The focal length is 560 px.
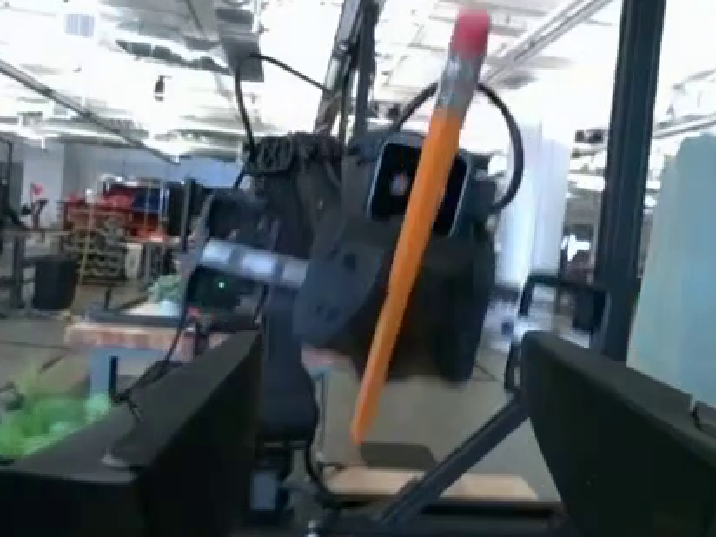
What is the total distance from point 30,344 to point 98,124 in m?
2.192

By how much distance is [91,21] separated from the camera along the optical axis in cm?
426.8

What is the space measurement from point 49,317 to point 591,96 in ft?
16.597

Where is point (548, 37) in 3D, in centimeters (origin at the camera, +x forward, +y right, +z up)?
(378.9, 128.5, 156.6)

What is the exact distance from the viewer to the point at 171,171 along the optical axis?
5408 millimetres

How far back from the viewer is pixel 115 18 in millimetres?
4237

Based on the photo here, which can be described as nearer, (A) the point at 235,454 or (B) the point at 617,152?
(A) the point at 235,454

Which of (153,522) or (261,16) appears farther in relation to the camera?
(261,16)

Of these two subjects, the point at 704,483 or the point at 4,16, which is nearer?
the point at 704,483

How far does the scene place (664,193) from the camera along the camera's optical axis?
2760 millimetres

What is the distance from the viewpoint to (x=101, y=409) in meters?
0.467

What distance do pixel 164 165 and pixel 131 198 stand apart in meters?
0.456

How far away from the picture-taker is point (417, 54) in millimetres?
4285

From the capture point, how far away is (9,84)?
5170 mm

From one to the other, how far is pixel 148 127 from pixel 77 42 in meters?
0.985

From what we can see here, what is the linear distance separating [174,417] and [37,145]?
20.458 ft

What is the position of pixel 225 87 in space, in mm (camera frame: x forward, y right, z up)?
(5252, -1254, 1702)

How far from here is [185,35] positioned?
14.622 feet

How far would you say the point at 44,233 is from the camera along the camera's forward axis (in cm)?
541.8

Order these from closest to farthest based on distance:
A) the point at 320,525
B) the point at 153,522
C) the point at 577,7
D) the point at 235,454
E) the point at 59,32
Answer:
the point at 153,522
the point at 235,454
the point at 320,525
the point at 577,7
the point at 59,32

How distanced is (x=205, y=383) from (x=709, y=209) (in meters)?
2.923

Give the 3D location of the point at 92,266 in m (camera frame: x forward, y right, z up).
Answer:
(5.461, -2.598, 0.019)

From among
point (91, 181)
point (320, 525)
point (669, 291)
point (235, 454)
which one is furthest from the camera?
point (91, 181)
